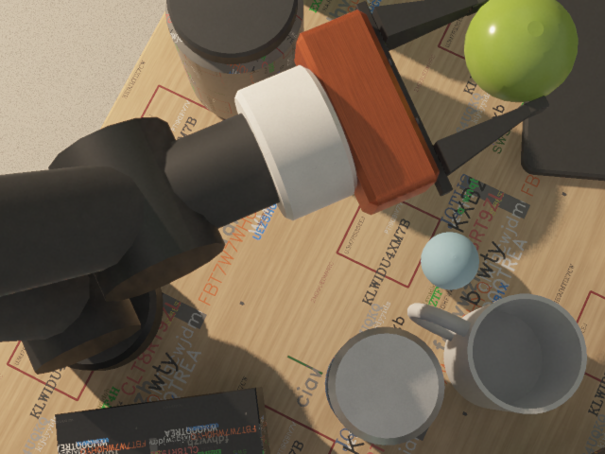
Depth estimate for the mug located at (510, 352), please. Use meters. about 0.614 m
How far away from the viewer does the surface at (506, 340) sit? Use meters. about 0.615 m
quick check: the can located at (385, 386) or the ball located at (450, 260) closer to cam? the can
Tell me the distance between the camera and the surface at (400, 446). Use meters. about 0.607 m
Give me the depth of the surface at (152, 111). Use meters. about 0.651 m
